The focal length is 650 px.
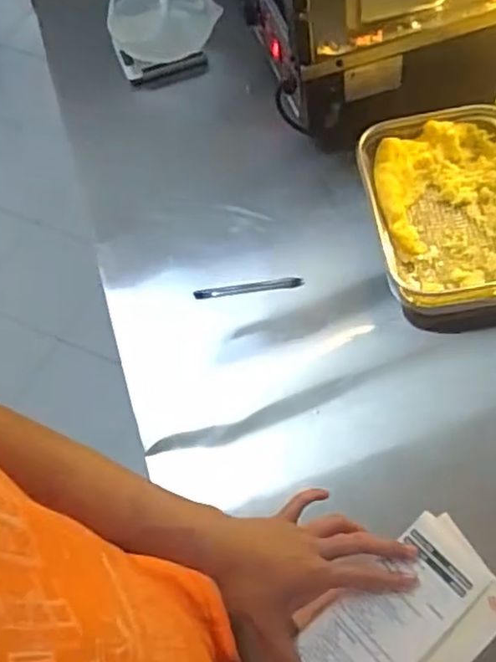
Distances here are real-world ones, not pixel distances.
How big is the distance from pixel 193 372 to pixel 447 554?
1.553ft

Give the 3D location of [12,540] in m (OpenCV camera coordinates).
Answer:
(-0.099, 0.091, 0.287)

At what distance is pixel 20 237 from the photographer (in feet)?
6.513

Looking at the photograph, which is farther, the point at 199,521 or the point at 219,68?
the point at 219,68

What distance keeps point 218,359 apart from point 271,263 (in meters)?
0.151

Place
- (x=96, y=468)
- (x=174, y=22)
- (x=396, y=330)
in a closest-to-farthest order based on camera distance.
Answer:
(x=96, y=468)
(x=396, y=330)
(x=174, y=22)

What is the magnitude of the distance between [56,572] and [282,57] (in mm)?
797

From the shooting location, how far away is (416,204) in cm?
88.2

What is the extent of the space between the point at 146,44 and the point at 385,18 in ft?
1.146

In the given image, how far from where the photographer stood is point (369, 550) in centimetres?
53.8

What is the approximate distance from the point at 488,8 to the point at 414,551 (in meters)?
0.726

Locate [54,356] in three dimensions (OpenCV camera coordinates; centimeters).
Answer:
(-47.5, 7.2, 170.9)

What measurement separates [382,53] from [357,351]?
0.382 meters

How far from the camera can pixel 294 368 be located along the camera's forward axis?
2.875ft

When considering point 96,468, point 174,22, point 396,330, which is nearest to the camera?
point 96,468

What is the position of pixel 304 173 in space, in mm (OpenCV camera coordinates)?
(105, -271, 1166)

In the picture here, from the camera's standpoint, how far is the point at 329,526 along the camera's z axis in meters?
0.562

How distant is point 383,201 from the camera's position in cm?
82.4

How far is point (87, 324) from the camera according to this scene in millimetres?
1687

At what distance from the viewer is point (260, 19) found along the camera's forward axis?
0.986m

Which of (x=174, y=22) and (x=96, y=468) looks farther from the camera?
(x=174, y=22)

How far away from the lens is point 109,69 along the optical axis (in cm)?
139.7

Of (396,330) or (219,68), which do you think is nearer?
(396,330)
